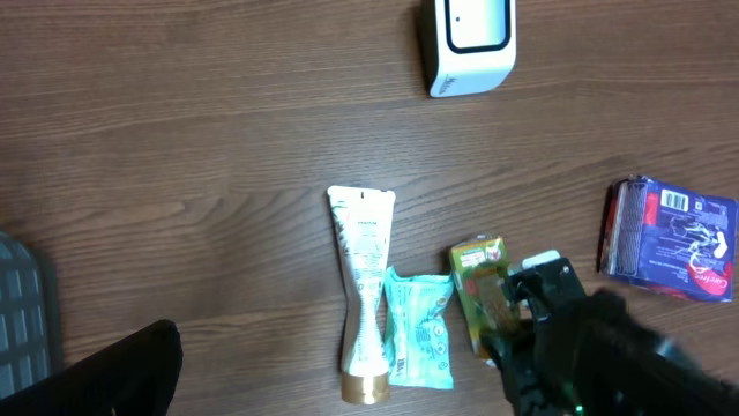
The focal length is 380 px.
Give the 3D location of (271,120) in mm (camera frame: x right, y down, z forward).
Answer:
(-109, -97, 411)

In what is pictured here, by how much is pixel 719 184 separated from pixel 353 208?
1.633ft

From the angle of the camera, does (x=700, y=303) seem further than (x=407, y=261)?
Yes

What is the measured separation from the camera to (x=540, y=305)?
29.9cm

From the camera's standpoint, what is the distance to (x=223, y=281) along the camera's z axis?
388mm

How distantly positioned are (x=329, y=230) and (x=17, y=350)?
0.272 m

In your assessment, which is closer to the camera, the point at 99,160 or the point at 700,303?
the point at 99,160

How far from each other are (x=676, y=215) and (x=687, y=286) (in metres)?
0.078

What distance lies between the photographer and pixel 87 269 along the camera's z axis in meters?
0.369

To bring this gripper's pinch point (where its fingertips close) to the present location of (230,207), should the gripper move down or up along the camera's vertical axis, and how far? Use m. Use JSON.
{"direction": "up", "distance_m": 0.036}

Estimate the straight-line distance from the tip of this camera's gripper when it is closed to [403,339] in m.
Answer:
0.307

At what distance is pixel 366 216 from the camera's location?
0.385 meters

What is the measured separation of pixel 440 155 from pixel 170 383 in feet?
1.262

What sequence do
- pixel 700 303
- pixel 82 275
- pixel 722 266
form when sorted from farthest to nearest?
pixel 700 303, pixel 722 266, pixel 82 275

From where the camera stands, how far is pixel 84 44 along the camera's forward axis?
388 mm

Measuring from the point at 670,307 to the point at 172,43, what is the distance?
0.668 m

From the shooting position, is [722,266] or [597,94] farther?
[597,94]

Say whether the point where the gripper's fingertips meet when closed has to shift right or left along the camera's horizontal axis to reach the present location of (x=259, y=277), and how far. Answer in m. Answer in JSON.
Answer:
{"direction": "left", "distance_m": 0.117}

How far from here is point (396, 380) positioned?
1.280 ft

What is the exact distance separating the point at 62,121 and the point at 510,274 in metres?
0.461

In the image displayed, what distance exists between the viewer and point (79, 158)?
1.237ft

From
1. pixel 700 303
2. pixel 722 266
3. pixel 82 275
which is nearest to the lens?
pixel 82 275

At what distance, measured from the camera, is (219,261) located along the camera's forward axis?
39.0 centimetres

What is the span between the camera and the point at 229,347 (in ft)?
1.259

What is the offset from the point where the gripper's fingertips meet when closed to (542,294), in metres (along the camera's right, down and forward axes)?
(0.138, 0.034, 0.205)

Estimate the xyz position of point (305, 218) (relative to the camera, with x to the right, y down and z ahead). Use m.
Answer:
(-0.072, 0.011, 0.407)

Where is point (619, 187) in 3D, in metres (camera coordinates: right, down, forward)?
(0.303, -0.026, 0.454)
